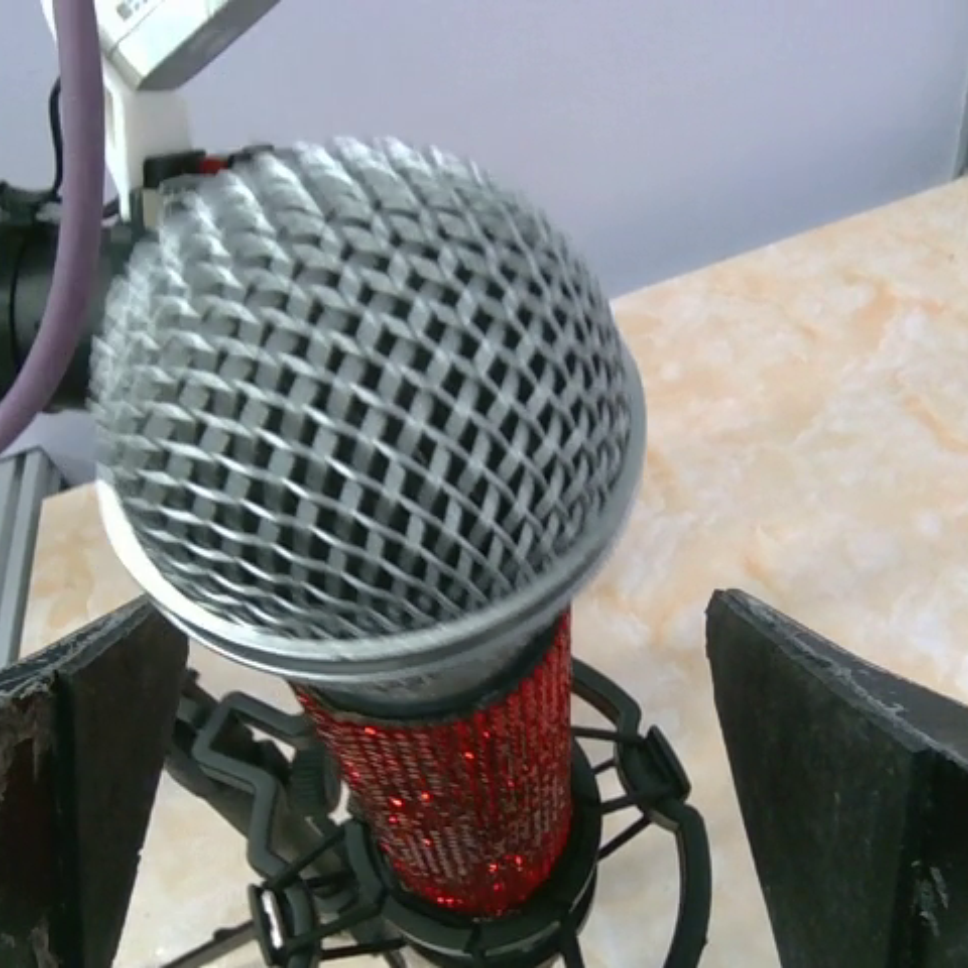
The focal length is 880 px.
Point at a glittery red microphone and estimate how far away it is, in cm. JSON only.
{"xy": [366, 382], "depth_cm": 6.8}
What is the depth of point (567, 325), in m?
0.073
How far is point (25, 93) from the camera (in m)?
0.473
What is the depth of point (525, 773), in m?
0.128
